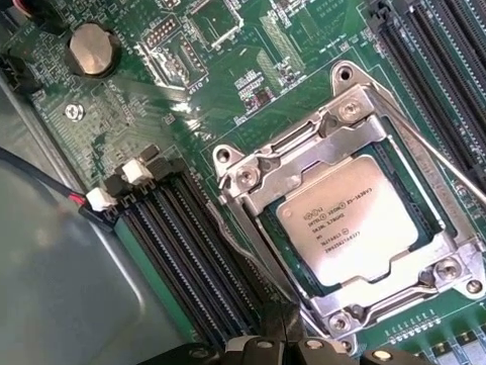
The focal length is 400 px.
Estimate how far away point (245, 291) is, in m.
0.172
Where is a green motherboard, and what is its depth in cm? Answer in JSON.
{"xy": [178, 83], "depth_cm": 16.2}
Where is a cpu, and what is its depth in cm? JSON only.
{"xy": [355, 219], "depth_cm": 14.9}
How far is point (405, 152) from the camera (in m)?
0.145
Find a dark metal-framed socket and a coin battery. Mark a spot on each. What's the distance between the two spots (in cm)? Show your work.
Dark metal-framed socket: at (247, 176), depth: about 15.8 cm
Coin battery: at (90, 50), depth: about 16.3 cm
Gap in the image plane: about 8.3 cm
Depth gap = 16.3 - 15.8 = 0.5 cm
Total distance = sqrt(gap in the image plane^2 + depth gap^2) = sqrt(8.3^2 + 0.5^2) = 8.3 cm
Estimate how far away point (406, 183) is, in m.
0.147
